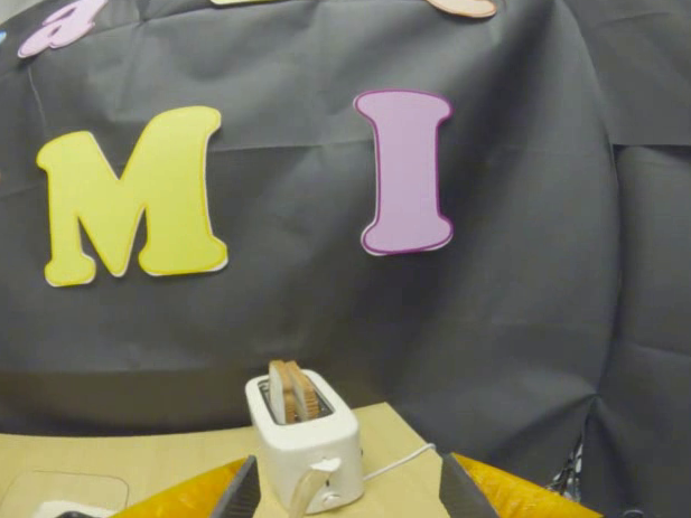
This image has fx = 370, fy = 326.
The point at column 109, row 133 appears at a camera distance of 491mm.
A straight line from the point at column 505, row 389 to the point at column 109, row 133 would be 876mm long.
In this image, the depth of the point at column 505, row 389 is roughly 609mm.
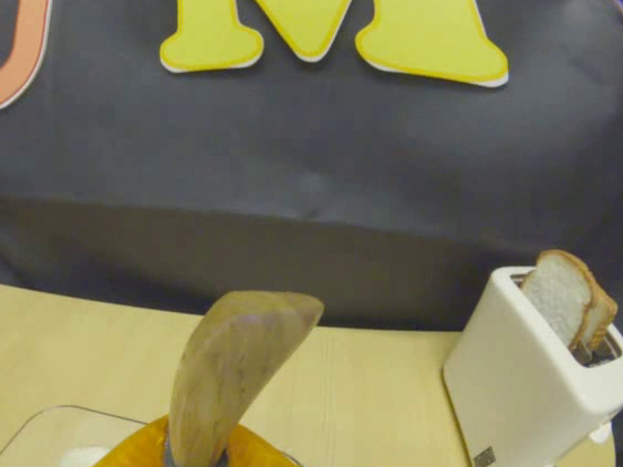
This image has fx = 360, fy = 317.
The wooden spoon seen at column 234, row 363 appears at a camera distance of 87mm.
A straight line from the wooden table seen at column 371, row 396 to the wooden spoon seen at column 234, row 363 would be 325mm long.
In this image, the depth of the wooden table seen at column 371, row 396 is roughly 358mm.
